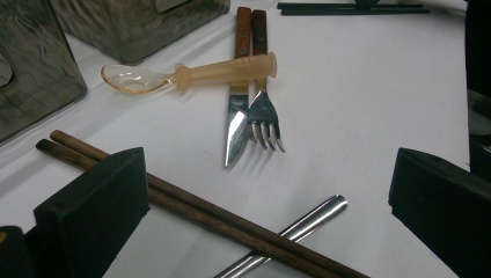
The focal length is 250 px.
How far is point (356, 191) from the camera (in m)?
0.159
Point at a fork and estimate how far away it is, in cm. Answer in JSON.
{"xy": [263, 116], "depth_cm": 18.5}
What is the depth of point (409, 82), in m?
0.246
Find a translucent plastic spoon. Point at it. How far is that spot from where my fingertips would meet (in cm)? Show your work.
Where the fingertips would meet: pixel (267, 155), depth ≈ 11.4 cm
Translucent plastic spoon: pixel (133, 80), depth ≈ 19.1 cm
Ahead = object depth - fingertip depth = 19.1 - 11.4 = 7.7 cm
Right of the fingertips ≈ -9.5 cm
Down from the fingertips ≈ -5.2 cm
Total distance = √(ahead² + right² + down²) = √(7.7² + (-9.5)² + (-5.2)²) = 13.3 cm
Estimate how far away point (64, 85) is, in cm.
16.1
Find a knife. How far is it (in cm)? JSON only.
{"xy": [237, 136], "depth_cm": 17.0}
